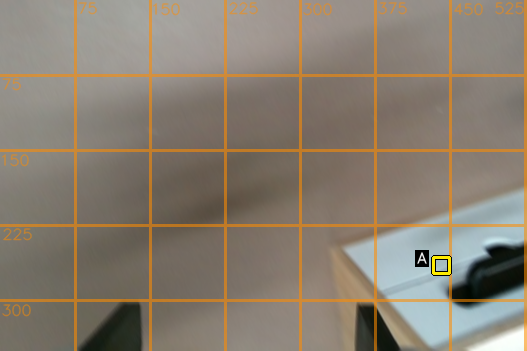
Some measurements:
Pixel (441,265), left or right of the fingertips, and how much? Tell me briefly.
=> From here, 0.201 m right.
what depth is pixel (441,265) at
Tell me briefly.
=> 0.414 m.
